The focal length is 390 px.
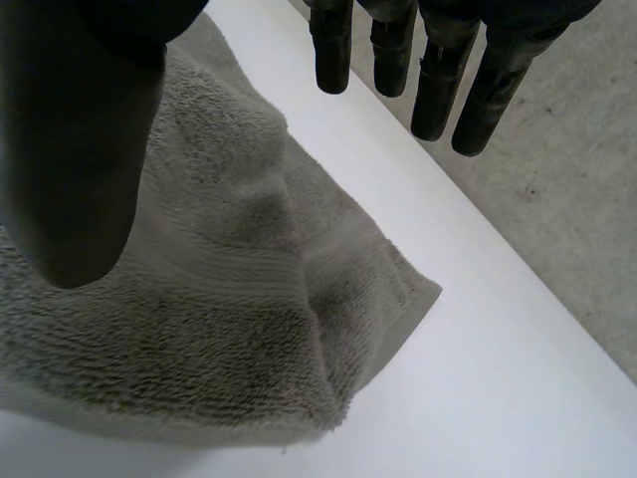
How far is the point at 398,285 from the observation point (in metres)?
0.315

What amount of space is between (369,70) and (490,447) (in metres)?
0.628

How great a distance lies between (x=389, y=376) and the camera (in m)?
0.272

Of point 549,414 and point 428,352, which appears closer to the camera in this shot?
point 428,352

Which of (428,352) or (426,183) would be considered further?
(426,183)

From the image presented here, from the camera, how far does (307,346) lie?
0.184 metres

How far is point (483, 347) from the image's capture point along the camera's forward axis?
1.209 feet

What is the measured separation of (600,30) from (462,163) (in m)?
0.242

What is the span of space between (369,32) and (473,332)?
1.863 feet

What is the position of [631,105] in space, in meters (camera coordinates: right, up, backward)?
(0.412, 0.170, -0.506)

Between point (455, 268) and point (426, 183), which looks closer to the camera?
point (455, 268)

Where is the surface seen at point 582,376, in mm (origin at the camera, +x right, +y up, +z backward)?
(319, -168, -463)

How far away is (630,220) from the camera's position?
526mm

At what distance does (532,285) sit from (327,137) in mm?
369

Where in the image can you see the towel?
[220, 300]

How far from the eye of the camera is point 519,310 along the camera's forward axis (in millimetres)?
476

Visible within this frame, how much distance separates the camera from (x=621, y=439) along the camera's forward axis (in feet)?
1.356

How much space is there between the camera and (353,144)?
50.3 cm
